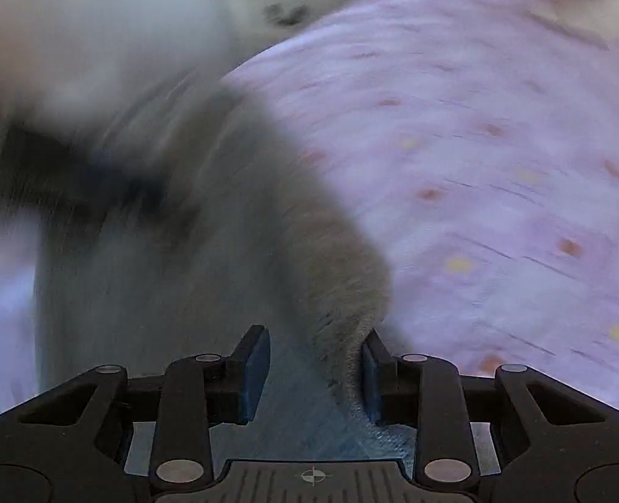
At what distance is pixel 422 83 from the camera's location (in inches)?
14.79

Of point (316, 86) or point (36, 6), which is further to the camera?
point (36, 6)

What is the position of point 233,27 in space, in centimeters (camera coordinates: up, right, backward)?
(60.4, -20.6, -110.0)

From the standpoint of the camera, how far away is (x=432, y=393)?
0.080 m

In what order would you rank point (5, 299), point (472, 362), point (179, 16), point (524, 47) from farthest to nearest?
point (179, 16)
point (524, 47)
point (5, 299)
point (472, 362)

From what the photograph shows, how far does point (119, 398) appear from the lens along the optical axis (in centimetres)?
7.9

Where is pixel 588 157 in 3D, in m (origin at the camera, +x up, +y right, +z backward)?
(0.065, 0.197, -0.269)

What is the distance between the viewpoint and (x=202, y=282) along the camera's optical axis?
7.82 inches

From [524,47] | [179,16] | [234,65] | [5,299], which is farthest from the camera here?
[234,65]

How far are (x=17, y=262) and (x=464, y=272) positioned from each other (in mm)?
316

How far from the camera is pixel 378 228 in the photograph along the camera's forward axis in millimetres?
259

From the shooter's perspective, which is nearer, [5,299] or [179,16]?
[5,299]

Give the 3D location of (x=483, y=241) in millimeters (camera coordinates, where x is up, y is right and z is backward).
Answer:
(5, 94, -231)

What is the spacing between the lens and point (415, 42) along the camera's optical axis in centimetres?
44.5

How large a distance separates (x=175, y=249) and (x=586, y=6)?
559 mm

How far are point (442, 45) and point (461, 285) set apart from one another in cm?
32.2

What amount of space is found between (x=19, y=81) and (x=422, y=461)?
3.501 ft

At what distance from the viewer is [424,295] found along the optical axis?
0.716 feet

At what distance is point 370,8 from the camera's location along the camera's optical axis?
0.553 m

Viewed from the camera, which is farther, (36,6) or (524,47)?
(36,6)

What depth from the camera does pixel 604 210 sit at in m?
0.233

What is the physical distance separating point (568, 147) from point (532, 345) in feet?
0.568

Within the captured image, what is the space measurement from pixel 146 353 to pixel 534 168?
258 millimetres
